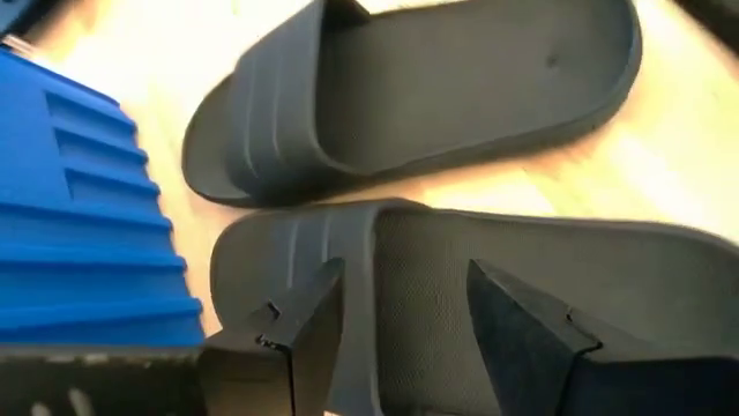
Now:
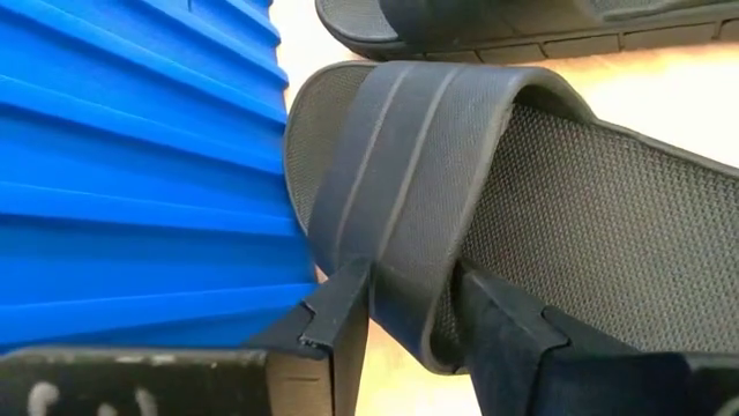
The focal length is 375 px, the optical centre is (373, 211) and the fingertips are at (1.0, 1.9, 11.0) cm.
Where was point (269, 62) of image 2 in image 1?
[151, 216]
